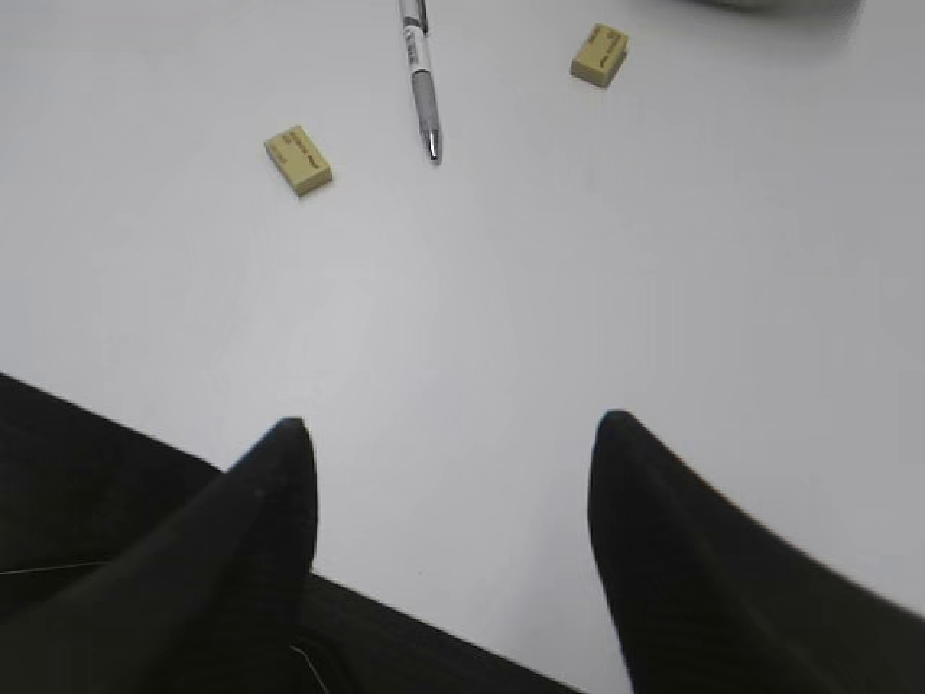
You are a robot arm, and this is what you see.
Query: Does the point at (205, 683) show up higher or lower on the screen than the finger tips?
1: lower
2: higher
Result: 1
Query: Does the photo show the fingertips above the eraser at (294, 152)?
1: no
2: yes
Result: 1
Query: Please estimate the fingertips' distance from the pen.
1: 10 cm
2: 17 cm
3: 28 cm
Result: 3
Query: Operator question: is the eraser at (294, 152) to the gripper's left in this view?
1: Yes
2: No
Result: 1
